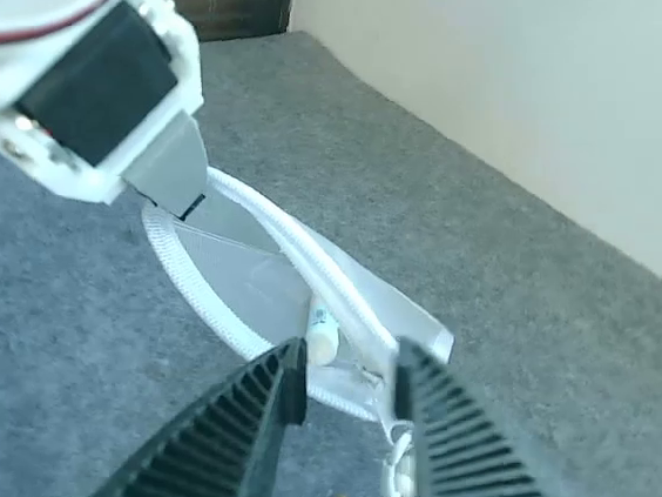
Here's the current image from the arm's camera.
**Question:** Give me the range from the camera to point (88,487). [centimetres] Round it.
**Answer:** 27 centimetres or so.

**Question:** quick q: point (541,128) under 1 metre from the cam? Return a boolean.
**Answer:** true

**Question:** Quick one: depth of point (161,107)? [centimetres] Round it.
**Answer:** 13 centimetres, roughly.

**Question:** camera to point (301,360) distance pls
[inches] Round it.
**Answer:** Close to 5 inches.

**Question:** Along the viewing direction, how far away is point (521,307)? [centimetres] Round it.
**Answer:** Approximately 40 centimetres.

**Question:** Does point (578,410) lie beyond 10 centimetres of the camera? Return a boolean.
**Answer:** true

